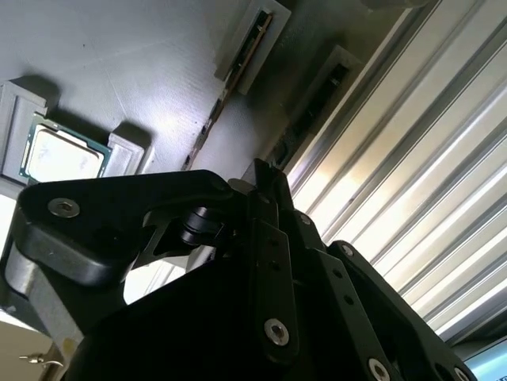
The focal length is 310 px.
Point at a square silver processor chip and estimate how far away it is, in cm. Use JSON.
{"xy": [60, 156], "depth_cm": 15.1}
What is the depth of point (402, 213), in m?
0.195
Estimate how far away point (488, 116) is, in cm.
16.4
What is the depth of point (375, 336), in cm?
7.1
